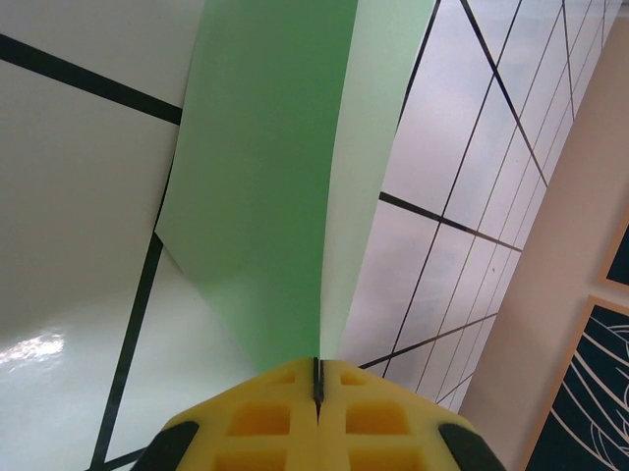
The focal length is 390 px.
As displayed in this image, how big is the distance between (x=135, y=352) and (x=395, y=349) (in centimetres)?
20.4

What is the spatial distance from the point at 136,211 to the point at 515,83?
29.4 centimetres

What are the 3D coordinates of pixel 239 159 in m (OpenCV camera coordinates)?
(-0.019, -0.021, 0.102)

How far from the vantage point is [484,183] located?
306mm

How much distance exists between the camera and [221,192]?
0.338 feet

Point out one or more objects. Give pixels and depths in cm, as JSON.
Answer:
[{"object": "beige wall", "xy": [560, 294], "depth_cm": 60.3}]

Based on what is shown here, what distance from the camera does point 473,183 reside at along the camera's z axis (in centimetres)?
28.5

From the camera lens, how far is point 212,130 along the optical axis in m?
0.10

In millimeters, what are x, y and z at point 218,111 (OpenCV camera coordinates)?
(-23, -32, 97)

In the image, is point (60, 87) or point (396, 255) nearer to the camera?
point (60, 87)

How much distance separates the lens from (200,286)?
0.11 m

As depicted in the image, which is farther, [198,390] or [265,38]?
[198,390]

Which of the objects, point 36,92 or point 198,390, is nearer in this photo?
point 36,92

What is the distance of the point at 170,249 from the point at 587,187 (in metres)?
0.68

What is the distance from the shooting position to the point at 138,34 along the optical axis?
0.263ft

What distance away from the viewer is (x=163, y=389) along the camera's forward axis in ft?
0.39

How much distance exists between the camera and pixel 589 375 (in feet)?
1.89

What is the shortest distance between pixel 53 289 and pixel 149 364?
1.50 inches
